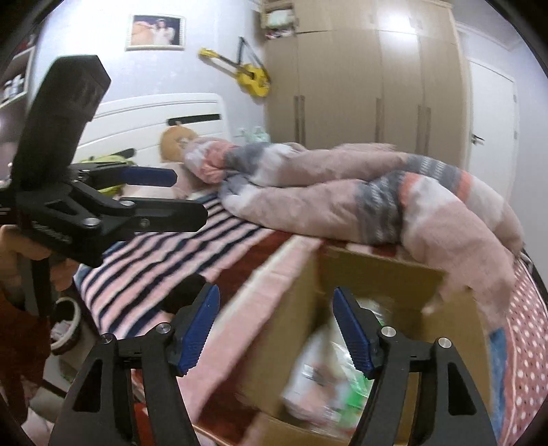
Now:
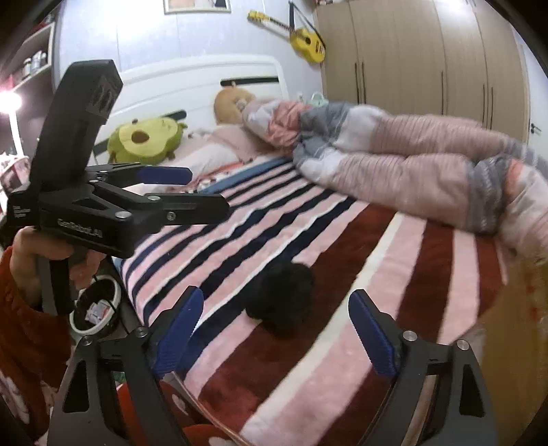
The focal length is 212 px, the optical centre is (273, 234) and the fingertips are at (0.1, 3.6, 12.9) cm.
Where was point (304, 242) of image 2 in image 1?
[212, 262]
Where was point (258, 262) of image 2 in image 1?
[177, 278]
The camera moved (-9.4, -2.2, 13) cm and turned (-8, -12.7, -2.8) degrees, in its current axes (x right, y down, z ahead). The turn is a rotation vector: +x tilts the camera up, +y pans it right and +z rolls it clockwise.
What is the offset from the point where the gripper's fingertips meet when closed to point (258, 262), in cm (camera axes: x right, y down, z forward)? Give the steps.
Same point in image 1: (177, 278)
Lens distortion: too large to triangulate
Depth ≈ 36.4 cm
Right of the camera ≈ -2.6 cm
Down from the camera ≈ 5.0 cm
Offset = (right, down, depth) − fingertips = (-2.6, 5.0, 36.4) − (0.1, 3.6, 12.9) = (-2.7, 1.4, 23.5) cm
Would closing now pinch that exact spot? no
